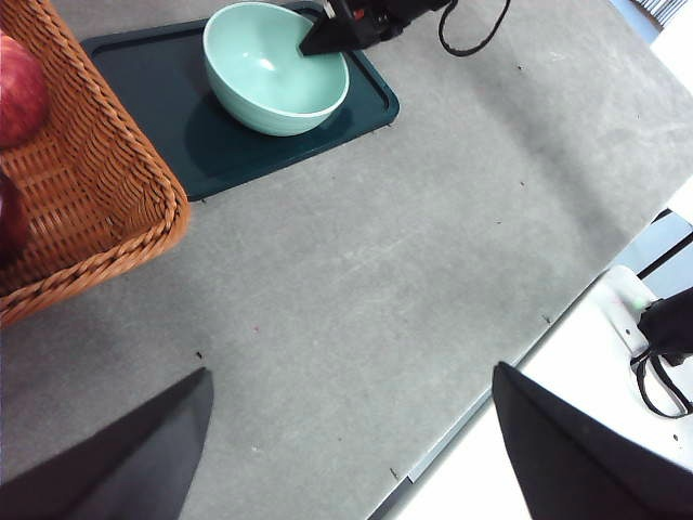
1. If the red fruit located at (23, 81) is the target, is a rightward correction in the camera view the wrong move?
Yes.
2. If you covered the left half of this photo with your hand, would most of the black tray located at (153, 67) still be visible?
No.
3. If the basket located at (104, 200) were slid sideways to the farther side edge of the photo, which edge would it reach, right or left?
Right.
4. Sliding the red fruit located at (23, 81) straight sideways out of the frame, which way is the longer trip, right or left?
Right.
